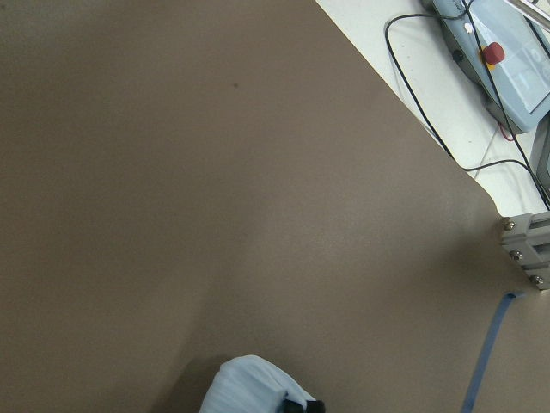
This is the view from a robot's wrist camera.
Input: In this picture, how far from the camera is the spot at (522, 319)? Roughly is fine.
Output: 35 centimeters
Input: Calculate the distance from the spot at (522, 319) to the spot at (42, 347). Roughly is fine.
Output: 36 centimeters
Input: How far from the camera would you say the spot at (303, 282) is? Roughly is fine.
Output: 25 centimeters
Input: What's the depth to the spot at (320, 60)? Roughly is fine.
Output: 30 centimeters
Input: camera to the spot at (418, 194) distance pls
Roughly is fine.
Output: 32 centimeters
Input: Check: the spot at (524, 132) nearer than 100 centimeters to camera? Write 1 for yes and 0 for no.
Output: 1
Input: Give me the depth of the spot at (42, 347). Roughly is fine.
Output: 18 centimeters
